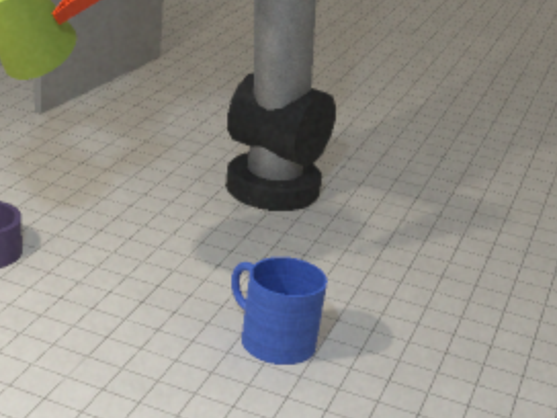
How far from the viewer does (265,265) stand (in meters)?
1.065

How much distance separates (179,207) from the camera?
1.337 metres

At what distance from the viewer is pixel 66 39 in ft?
2.969

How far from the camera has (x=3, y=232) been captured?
1.125m

